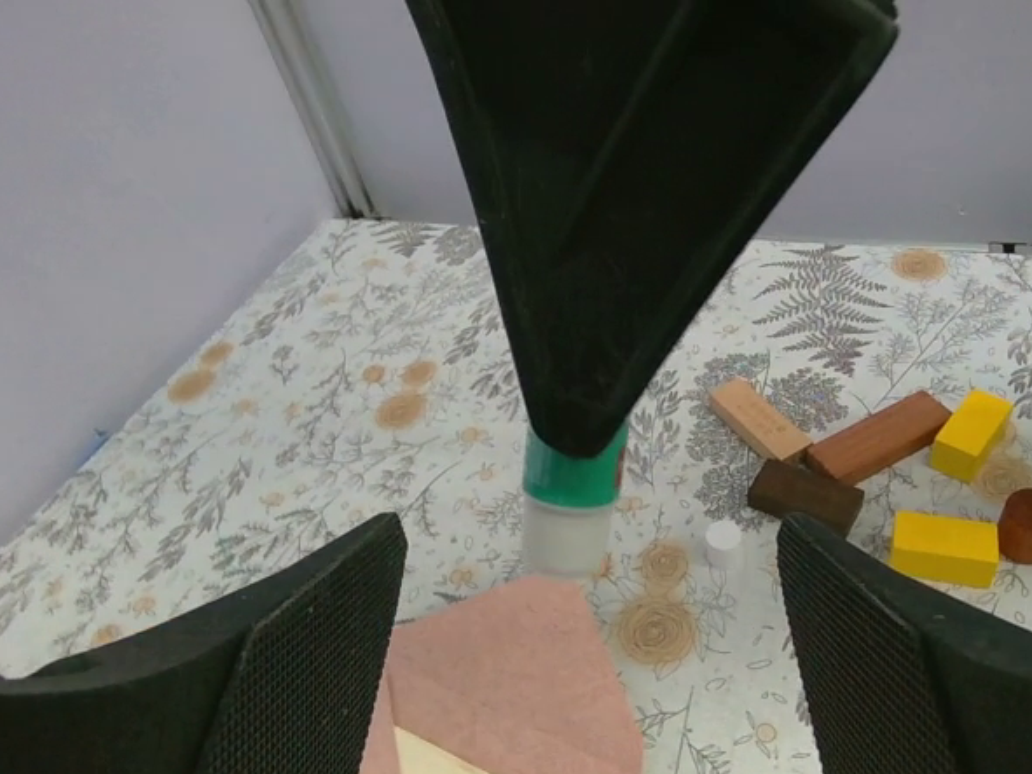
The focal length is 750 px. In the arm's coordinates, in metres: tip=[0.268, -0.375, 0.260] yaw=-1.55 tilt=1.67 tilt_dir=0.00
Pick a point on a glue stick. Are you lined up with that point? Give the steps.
Glue stick: pixel (571, 484)
Going straight down, the gripper lands at: (593, 521)
Gap right in the image ≈ -0.001 m
Gap up in the image ≈ -0.004 m
Image right, in the arm's axes = (cos(yaw), sin(yaw)) = (cos(-1.55), sin(-1.55)) = (0.021, -1.000)
Image up, in the arm's axes = (-sin(yaw), cos(yaw)) = (1.000, 0.021)
Move = gap right * image right + gap up * image up = -0.001 * (0.021, -1.000) + (-0.004) * (1.000, 0.021) = (-0.004, 0.001) m
Target = tip + move = (0.268, -0.375) + (-0.004, 0.001) = (0.264, -0.374) m
Distance to move = sqrt((-0.004)^2 + 0.001^2) = 0.004 m
Lined up (within 0.02 m)? 0.004 < 0.02, so yes
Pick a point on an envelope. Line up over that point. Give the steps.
Envelope: pixel (500, 689)
Going straight down, the gripper lands at: (593, 521)
Gap right in the image ≈ -0.092 m
Gap up in the image ≈ 0.091 m, after correcting for the viewing angle (in raw pixels, the point is below the landing spot)
Image right, in the arm's axes = (cos(yaw), sin(yaw)) = (cos(-1.55), sin(-1.55)) = (0.021, -1.000)
Image up, in the arm's axes = (-sin(yaw), cos(yaw)) = (1.000, 0.021)
Move = gap right * image right + gap up * image up = -0.092 * (0.021, -1.000) + 0.091 * (1.000, 0.021) = (0.089, 0.094) m
Target = tip + move = (0.268, -0.375) + (0.089, 0.094) = (0.357, -0.281) m
Distance to move = sqrt(0.089^2 + 0.094^2) = 0.129 m
Lined up before the move (within 0.02 m)? 0.129 >= 0.02, so no
